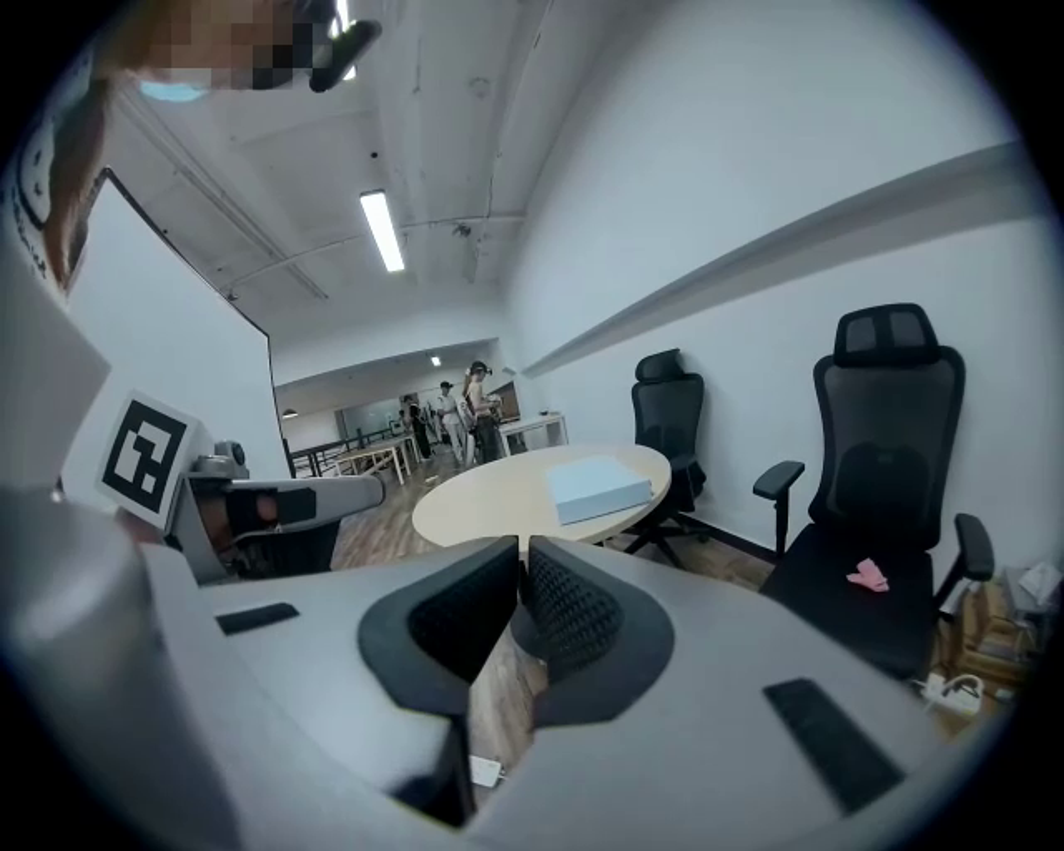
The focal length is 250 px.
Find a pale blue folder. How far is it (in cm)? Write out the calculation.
Pixel: (596, 487)
Endpoints: (553, 497), (641, 476)
Size in pixels = sqrt((641 - 553)**2 + (497 - 476)**2) = 90 px
Physical size ~ 23.4 cm
Distance = focal length * physical size / size in pixels = 250 * 23.4 / 90 = 65.0 cm
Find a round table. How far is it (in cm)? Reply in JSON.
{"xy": [482, 504], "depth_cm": 81.3}
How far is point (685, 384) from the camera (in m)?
1.19
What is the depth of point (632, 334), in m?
1.60
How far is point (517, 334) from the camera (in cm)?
364.1
